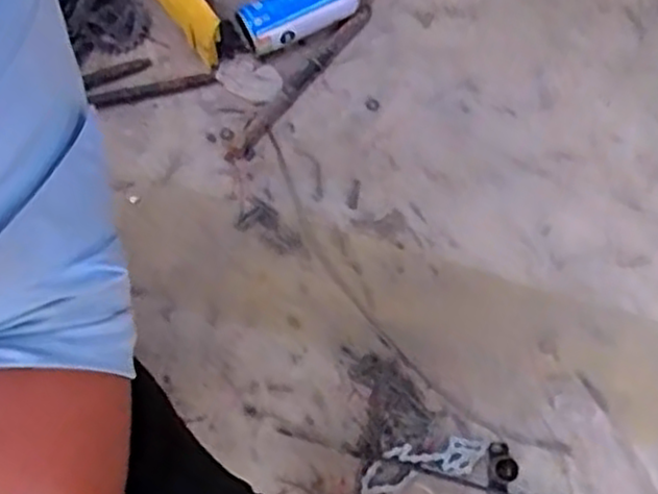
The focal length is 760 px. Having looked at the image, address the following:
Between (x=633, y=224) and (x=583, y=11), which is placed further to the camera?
(x=583, y=11)

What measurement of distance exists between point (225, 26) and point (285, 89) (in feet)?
0.393

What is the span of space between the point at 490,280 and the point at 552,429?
0.630ft

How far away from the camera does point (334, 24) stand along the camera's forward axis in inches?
40.54

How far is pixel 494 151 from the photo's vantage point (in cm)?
99.9

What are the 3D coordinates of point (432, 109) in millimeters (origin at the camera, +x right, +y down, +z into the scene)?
(138, -183, 1017)

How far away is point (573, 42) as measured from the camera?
106.0 cm

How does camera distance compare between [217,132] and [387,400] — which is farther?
[217,132]

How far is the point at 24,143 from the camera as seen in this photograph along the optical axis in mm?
297

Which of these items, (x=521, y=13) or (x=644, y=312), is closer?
(x=644, y=312)

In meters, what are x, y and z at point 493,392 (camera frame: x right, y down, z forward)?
(0.197, 0.174, 0.906)

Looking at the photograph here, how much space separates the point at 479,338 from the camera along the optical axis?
3.035 feet

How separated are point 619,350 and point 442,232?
0.853 feet

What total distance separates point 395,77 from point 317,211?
8.51 inches

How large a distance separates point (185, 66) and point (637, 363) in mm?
695

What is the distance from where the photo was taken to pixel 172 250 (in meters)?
0.942

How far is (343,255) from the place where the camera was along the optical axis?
3.134 feet

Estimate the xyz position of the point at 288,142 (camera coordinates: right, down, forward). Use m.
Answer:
(-0.053, -0.138, 1.000)

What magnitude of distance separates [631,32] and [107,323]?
0.957 m

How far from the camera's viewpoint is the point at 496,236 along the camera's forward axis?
38.04 inches

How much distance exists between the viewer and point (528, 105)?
1.016 meters
